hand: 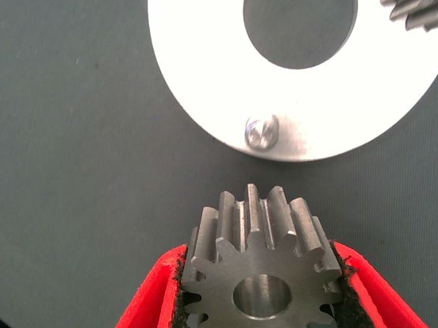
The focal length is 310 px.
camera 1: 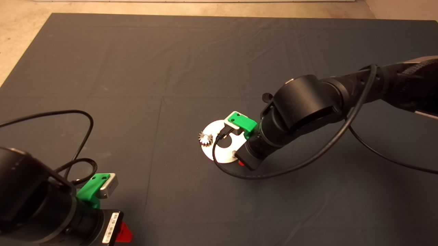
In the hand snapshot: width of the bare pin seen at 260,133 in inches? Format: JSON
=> {"estimate_in": 0.6}
